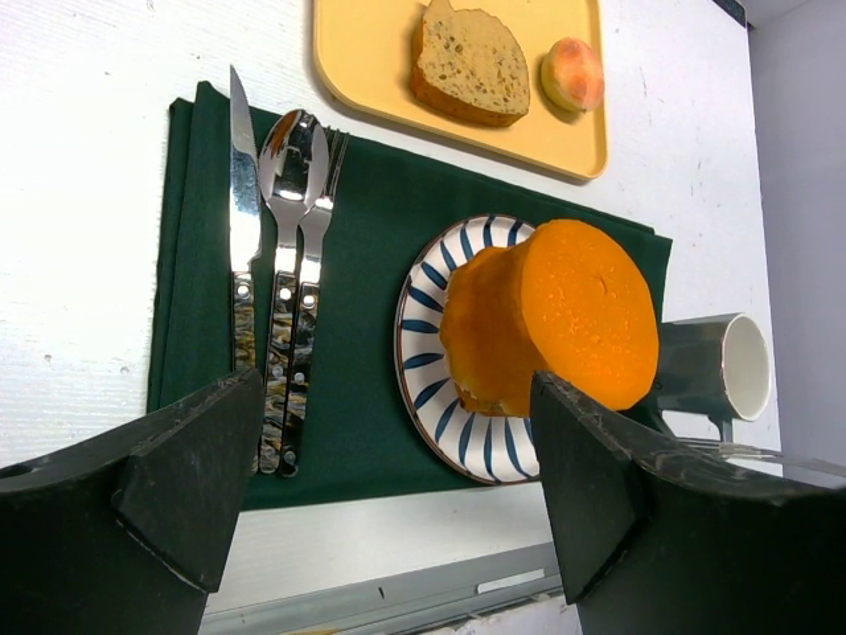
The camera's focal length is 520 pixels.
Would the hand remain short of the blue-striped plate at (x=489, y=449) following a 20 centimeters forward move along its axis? no
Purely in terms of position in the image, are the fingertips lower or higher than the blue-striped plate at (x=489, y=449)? higher
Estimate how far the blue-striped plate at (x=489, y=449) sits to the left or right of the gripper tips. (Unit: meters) right 0.061 meters
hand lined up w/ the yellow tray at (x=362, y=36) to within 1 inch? no
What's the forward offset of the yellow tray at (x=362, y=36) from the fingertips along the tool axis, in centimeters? 31.4 centimeters
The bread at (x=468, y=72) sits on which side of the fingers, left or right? right
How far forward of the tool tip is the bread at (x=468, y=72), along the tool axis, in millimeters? 316 millimeters
